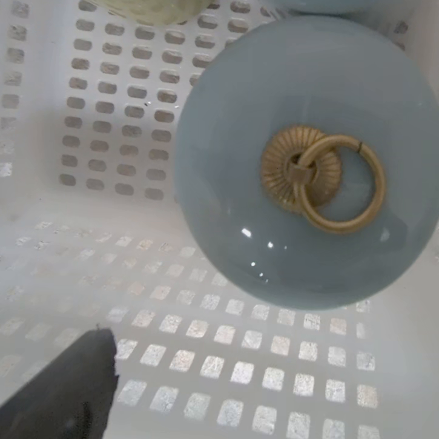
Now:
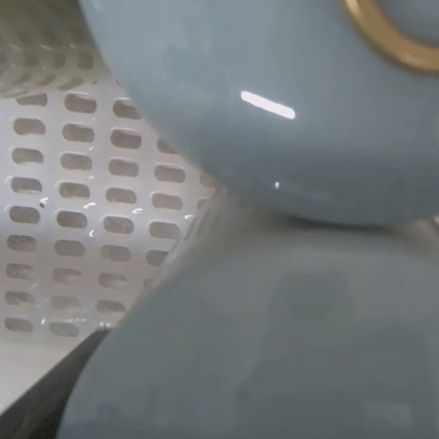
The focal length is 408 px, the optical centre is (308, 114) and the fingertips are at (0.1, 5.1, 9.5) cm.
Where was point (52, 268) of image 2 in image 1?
[149, 149]
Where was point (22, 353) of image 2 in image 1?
[125, 208]
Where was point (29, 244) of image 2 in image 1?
[136, 132]
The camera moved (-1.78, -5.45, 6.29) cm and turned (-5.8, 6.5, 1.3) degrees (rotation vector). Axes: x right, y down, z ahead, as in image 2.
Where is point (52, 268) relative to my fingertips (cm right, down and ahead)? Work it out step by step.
Same point in image 1: (149, 149)
Lens distortion: small
Corrected for the turn = (149, 149) rotated by (5.8, -6.5, -1.3) degrees = (94, 113)
Shift in y = 113 - 268 = -155 px
Pixels from centre = 113 - 114 = -1 px
Depth = (focal length * move down - pixels from centre * move ahead) / shift = (408 * (-5.45) - (-1) * 6.29) / (-155) = (-2223.6 - (-6.29)) / (-155) = -2217.31 / (-155) = 14.3 cm
Right of the camera ~ -9.0 cm
Down from the camera ~ 5.0 cm
Offset = (right, down, depth) - fingertips = (-9.0, 5.0, 14.3) - (0.1, 5.1, 9.5) = (-9.1, -0.1, 4.8) cm
If I closed now, would that point be between the fingertips? no
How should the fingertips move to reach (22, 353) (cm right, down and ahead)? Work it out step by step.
Same point in image 1: (125, 208)
Lens distortion: small
Corrected for the turn = (125, 208) rotated by (5.8, -6.5, -1.3) degrees = (72, 174)
Shift in y = 174 - 353 = -179 px
Pixels from centre = 174 - 114 = 60 px
Depth = (focal length * move down - pixels from centre * move ahead) / shift = (408 * (-5.45) - 60 * 6.29) / (-179) = (-2223.6 - 377.4) / (-179) = -2601 / (-179) = 14.5 cm
Right of the camera ~ -10.2 cm
Down from the camera ~ 7.9 cm
Offset = (right, down, depth) - fingertips = (-10.2, 7.9, 14.5) - (0.1, 5.1, 9.5) = (-10.3, 2.8, 5.0) cm
If I closed now, would that point be between the fingertips? no
